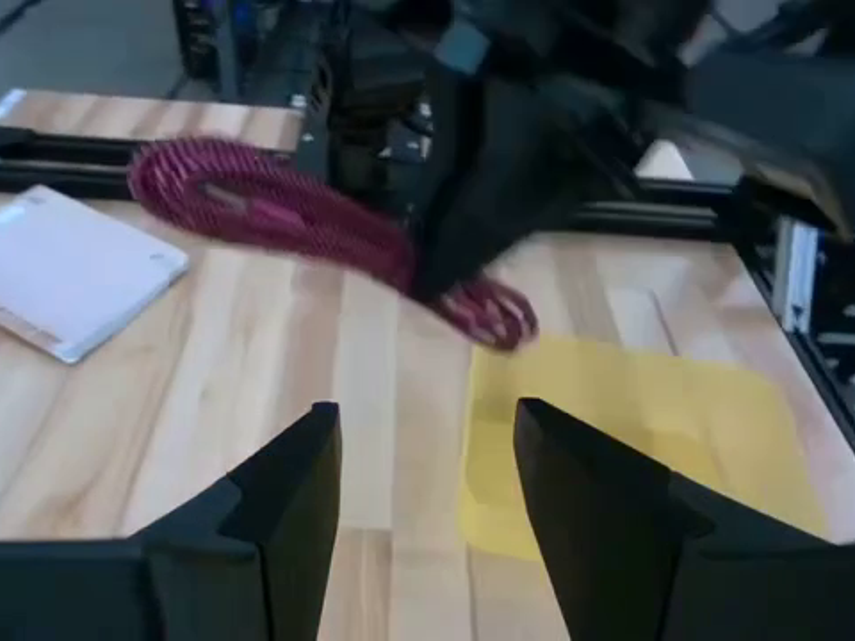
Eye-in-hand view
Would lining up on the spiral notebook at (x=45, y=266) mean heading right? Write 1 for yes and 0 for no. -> 0
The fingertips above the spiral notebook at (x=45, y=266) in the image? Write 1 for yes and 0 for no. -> 0.
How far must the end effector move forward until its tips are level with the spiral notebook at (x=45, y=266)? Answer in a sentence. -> Along where the gripper points, the separation between its tips and the spiral notebook at (x=45, y=266) is 34.5 cm.
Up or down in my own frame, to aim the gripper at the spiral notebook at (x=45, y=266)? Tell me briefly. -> Shift down.
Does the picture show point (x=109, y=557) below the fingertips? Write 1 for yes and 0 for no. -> 1.
